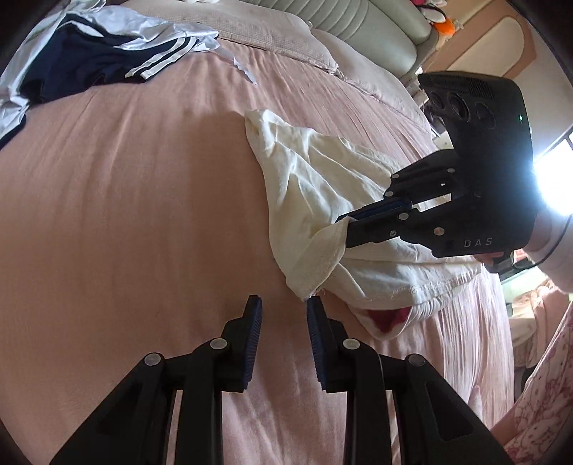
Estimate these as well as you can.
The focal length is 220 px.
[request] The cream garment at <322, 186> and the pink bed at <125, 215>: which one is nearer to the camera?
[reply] the pink bed
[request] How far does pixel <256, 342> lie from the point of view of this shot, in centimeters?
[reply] It's about 9.4 centimeters away.
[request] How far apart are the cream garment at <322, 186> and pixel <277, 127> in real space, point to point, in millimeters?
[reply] That's roughly 78 millimeters.
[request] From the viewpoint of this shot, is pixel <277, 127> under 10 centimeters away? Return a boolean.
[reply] false
